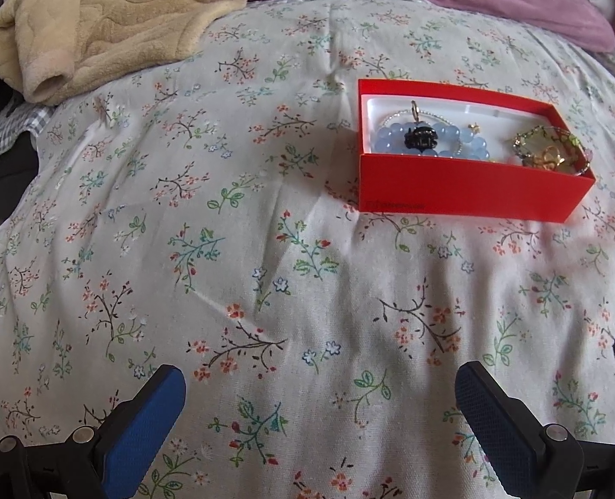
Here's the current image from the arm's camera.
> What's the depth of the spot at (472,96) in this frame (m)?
I'd estimate 0.217m.
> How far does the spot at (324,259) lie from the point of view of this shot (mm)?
I'd say 203mm.
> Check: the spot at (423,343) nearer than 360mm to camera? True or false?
True.
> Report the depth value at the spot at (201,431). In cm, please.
15.1cm or so.
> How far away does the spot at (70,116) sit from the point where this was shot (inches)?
It's 17.0in away.
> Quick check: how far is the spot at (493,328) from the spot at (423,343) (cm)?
They're about 4.7cm apart.
